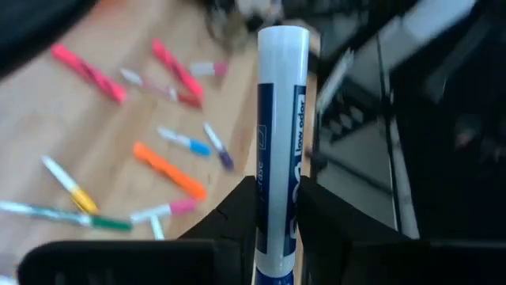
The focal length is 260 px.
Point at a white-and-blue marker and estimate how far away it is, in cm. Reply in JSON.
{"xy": [283, 39], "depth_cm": 8.4}
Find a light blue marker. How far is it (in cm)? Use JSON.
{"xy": [198, 146], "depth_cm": 41.5}
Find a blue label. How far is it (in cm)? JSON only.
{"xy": [266, 88], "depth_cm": 8.8}
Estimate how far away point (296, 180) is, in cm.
9.4
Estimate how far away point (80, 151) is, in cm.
33.3
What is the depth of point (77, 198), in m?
0.304
